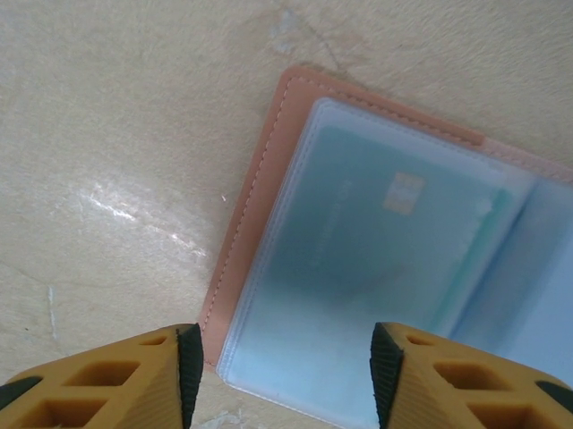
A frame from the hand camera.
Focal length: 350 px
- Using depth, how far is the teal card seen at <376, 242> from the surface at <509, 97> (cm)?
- around 5.4 cm
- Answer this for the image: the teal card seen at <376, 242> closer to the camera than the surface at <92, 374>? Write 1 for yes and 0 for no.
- 0
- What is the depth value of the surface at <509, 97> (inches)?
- around 3.8 in
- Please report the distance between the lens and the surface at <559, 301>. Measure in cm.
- around 10.0 cm
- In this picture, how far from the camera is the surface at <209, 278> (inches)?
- around 4.7 in
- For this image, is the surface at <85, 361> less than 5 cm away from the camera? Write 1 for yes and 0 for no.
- 0
